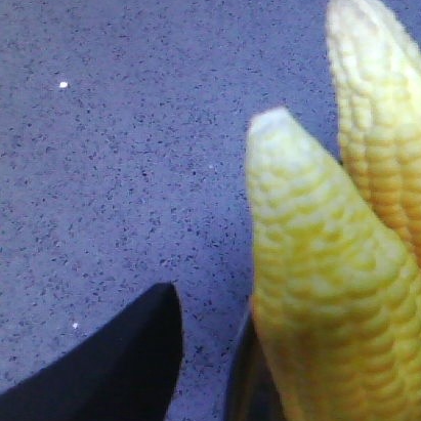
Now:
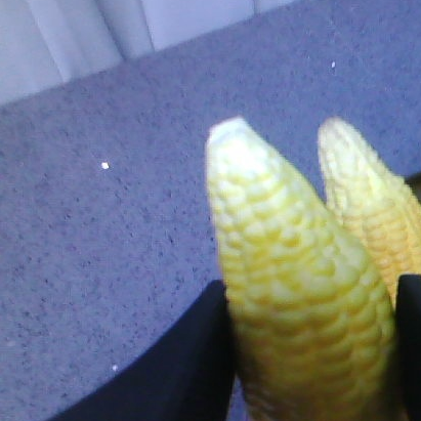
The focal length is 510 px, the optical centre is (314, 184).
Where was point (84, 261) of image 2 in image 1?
[38, 199]
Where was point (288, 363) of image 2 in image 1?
on the gripper
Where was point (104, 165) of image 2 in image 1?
[63, 84]
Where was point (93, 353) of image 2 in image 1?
[49, 309]
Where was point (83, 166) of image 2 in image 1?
[36, 85]
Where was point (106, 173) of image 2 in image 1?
[64, 94]
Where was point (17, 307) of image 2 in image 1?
out of view
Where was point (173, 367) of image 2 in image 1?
on the gripper
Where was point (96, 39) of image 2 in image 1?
out of view
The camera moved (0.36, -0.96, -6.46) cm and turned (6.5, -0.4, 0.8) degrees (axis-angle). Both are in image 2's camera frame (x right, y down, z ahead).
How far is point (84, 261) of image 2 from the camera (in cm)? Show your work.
Match in image 1: (38, 199)
Lens distortion: small
Without the rotation = (38, 199) rotated by (-6.5, 0.4, -0.8) degrees = (40, 261)
Shift in x = 40 - 84 = -44 px
Pixels from centre = 40 - 314 = -274 px
Depth = (focal length * move right - pixels from centre * move ahead) / shift = (510 * 0.36 - (-274) * (-6.46)) / (-44) = (183.6 - 1770.04) / (-44) = -1586.44 / (-44) = 36.1 cm
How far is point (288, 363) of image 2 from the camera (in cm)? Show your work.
Match in image 1: it moves with the camera, so can't triangulate
Estimated depth: about 8.2 cm
